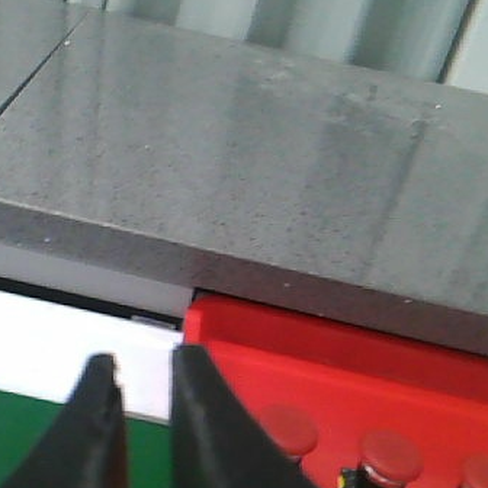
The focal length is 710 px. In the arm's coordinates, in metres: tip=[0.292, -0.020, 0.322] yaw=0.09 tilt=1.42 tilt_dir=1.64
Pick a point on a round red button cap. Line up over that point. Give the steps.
Round red button cap: at (388, 450)
Where the gripper would land: below the picture
Error right in the picture ≈ 0.180 m
Error up in the picture ≈ 0.226 m
Picture right, in the arm's axes = (cos(yaw), sin(yaw)) = (cos(0.09), sin(0.09)) = (0.996, 0.090)
Picture up, in the arm's axes = (-sin(yaw), cos(yaw)) = (-0.090, 0.996)
Move = error right * picture right + error up * picture up = 0.180 * (0.996, 0.090) + 0.226 * (-0.090, 0.996) = (0.159, 0.241) m
New position = tip + move = (0.292, -0.020) + (0.159, 0.241) = (0.451, 0.221) m
Distance to move = sqrt(0.159^2 + 0.241^2) = 0.289 m
Lined up already (within 0.02 m)? 0.289 >= 0.02, so no
